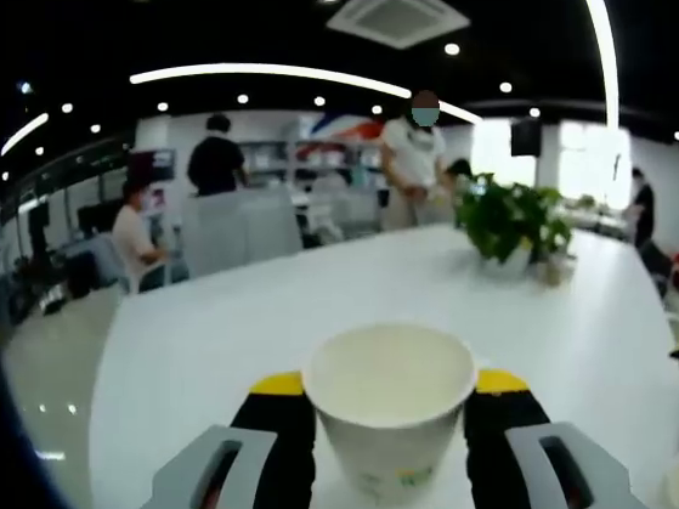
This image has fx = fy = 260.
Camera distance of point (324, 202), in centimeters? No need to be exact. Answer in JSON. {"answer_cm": 269}
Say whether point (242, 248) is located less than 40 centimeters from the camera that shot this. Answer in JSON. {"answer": false}
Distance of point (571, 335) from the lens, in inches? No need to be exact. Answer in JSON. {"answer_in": 14}
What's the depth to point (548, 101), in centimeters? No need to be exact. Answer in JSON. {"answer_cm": 280}
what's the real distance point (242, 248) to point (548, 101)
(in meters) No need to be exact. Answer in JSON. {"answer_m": 5.08}
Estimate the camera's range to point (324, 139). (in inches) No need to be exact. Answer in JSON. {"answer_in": 199}
